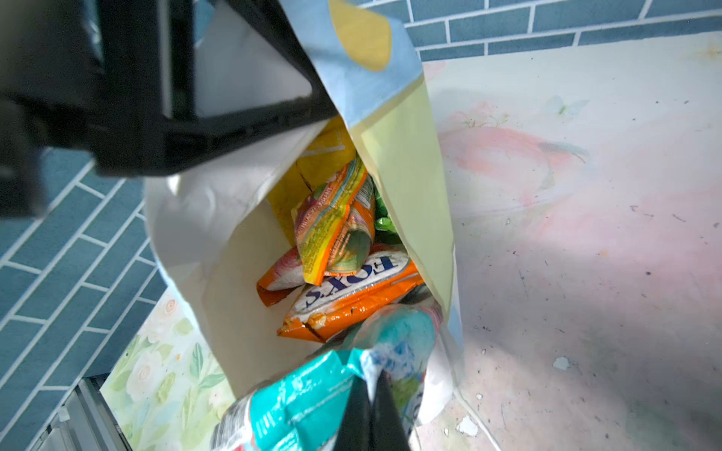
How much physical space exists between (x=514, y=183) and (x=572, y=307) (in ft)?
0.46

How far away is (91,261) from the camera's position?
41.2 cm

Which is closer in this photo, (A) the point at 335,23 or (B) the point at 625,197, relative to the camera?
(A) the point at 335,23

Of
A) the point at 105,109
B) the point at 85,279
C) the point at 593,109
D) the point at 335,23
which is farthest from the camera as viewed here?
the point at 85,279

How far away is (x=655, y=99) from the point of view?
0.950ft

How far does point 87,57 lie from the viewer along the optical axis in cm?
6.2

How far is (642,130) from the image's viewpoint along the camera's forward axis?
0.28m

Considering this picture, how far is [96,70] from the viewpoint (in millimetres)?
64

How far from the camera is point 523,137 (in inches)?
12.97

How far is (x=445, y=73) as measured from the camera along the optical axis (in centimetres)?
43.8

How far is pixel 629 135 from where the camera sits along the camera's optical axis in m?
0.28

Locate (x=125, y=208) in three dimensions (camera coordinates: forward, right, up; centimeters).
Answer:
(43.3, -41.3, 4.4)

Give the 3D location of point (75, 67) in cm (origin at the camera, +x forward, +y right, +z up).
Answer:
(6.2, -7.0, 3.8)

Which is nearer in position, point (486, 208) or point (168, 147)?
point (168, 147)

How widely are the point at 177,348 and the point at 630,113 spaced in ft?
2.20

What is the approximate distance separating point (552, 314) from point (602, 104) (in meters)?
0.26

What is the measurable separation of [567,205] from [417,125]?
24.2 cm

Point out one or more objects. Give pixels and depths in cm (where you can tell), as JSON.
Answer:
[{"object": "orange packet", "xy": [352, 297]}, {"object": "teal packet", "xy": [312, 398]}, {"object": "paper bag", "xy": [402, 176], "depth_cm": 11.4}]
